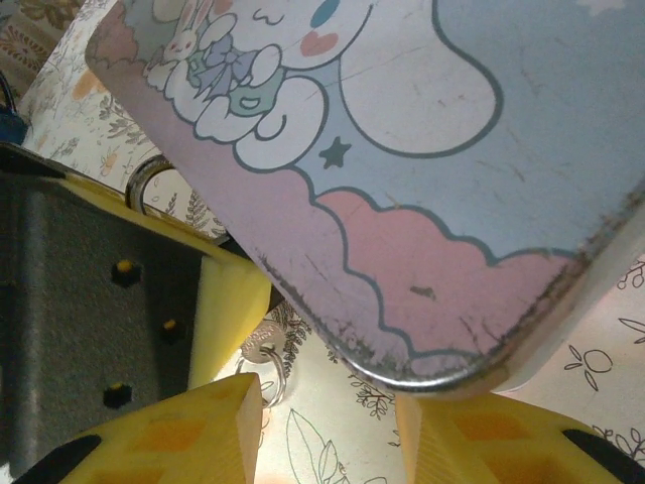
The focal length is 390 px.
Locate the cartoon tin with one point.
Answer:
(454, 151)

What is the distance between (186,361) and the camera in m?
0.094

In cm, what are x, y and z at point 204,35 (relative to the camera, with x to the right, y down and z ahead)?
(-3.3, -5.5, 10.5)

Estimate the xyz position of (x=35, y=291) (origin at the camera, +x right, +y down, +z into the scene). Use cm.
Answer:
(-5.5, 1.0, 7.4)

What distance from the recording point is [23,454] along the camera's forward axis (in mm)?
80

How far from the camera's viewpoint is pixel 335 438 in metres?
0.123

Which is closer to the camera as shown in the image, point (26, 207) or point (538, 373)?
point (26, 207)

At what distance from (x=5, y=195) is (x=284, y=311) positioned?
0.096 m

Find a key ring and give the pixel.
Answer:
(268, 365)

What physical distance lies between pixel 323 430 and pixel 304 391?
0.014 meters

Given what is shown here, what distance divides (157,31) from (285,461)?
142mm

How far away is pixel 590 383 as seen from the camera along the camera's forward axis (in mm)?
96

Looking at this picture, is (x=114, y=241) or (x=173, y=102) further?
(x=173, y=102)

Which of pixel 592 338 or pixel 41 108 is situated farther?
pixel 41 108

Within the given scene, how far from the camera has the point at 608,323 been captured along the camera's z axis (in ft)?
0.324

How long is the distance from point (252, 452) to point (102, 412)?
3.4 cm

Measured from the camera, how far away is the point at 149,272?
0.276 ft

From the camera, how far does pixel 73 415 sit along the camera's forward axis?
8.3 centimetres

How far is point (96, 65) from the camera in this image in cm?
13.2
